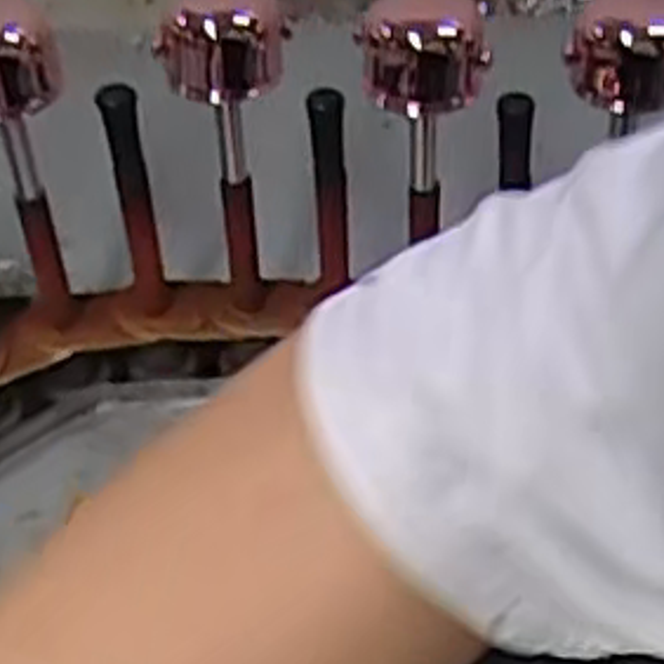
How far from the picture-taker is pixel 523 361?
9.60 inches

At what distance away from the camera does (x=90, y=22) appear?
3.284 ft

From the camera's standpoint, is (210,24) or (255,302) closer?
(210,24)

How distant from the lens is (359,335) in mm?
271

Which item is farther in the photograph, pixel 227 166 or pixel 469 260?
pixel 227 166

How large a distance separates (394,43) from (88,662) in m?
0.426

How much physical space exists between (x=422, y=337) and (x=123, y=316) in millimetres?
525

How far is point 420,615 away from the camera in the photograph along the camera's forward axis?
27.6cm

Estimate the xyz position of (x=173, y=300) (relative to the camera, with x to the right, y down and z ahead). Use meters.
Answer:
(-0.091, -0.019, 0.779)

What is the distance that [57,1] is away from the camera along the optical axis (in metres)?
1.008

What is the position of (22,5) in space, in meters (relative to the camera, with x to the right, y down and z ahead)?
(-0.232, -0.245, 1.016)

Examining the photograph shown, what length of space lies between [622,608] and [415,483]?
2.02 inches

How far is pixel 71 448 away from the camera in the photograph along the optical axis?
733mm

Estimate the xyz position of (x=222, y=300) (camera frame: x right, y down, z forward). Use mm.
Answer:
(-63, -19, 783)

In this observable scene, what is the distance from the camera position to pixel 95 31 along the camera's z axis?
1.003 meters

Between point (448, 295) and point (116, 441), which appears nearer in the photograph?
point (448, 295)

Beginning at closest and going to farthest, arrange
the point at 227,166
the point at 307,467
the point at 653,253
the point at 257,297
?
the point at 653,253 < the point at 307,467 < the point at 227,166 < the point at 257,297

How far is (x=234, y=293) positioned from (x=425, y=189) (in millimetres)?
141

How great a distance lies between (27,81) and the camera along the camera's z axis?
65.0 cm

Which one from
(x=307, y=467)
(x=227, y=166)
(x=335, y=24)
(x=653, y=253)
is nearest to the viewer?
(x=653, y=253)

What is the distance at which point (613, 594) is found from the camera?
26.7cm

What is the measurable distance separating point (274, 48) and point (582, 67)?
152 millimetres

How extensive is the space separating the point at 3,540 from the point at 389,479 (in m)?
0.467
